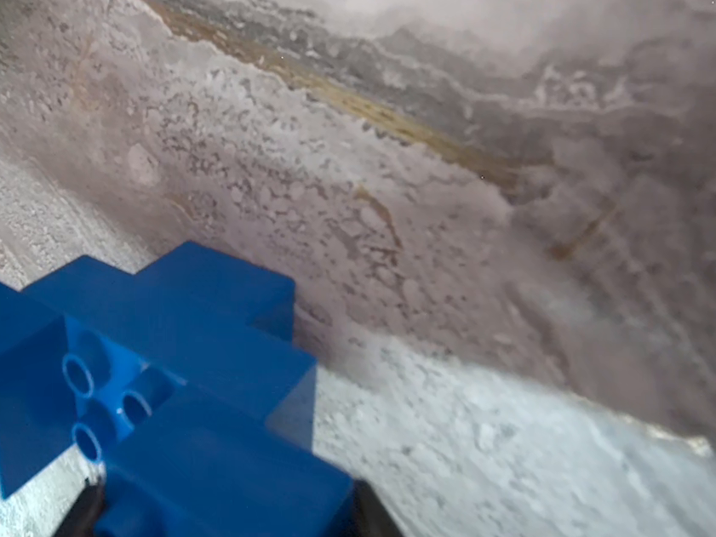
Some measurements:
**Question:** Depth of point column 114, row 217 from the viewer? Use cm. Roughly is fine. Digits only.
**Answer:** 15

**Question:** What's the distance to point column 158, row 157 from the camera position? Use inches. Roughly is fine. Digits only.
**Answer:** 5

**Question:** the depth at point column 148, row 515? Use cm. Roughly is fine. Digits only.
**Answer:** 8

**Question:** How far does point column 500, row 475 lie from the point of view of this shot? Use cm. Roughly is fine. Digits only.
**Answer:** 13

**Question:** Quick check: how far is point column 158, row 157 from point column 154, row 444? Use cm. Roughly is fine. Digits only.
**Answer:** 7

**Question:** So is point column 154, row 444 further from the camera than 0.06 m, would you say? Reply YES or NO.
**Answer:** YES

